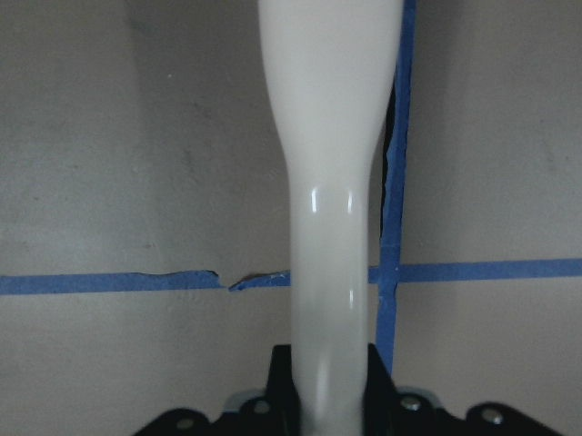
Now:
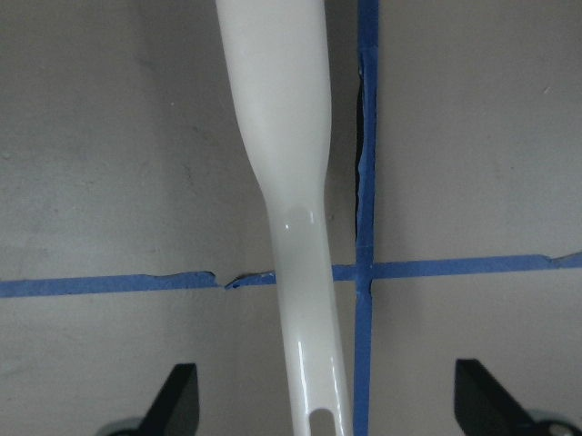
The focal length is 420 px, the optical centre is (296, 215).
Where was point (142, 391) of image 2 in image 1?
[136, 400]
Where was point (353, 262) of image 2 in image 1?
[376, 264]
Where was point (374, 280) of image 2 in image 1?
[399, 283]
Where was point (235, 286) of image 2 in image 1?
[240, 288]
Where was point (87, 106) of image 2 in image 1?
[70, 77]
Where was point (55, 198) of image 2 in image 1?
[35, 184]
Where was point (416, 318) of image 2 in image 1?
[445, 327]
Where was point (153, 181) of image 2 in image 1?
[147, 166]
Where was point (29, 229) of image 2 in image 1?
[6, 219]
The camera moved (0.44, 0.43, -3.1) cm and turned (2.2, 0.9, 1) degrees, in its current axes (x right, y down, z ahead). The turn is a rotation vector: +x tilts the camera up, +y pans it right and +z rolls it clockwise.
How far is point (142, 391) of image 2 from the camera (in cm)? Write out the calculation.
Match in image 1: (136, 400)
Lens distortion: small
With the camera's turn undone = (136, 400) rotated by (-2.2, -0.9, -1) degrees = (129, 424)
Shift in y = 424 − 391 = 33 px
Pixels from centre = 424 − 215 = 209 px
Depth = (focal length × move down − pixels from centre × move ahead) / shift = (420 × 0.43 − 209 × (-3.1)) / 33 = (180.6 − (-647.9)) / 33 = 828.5 / 33 = 25.1 cm
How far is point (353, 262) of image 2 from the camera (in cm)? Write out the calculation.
Match in image 1: (376, 264)
Lens distortion: small
With the camera's turn undone = (376, 264) rotated by (-2.2, -0.9, -1) degrees = (371, 279)
Shift in x = 371 − 353 = 18 px
Pixels from centre = 371 − 296 = 75 px
Depth = (focal length × move right − pixels from centre × move ahead) / shift = (420 × 0.44 − 75 × (-3.1)) / 18 = (184.8 − (-232.5)) / 18 = 417.3 / 18 = 23.2 cm
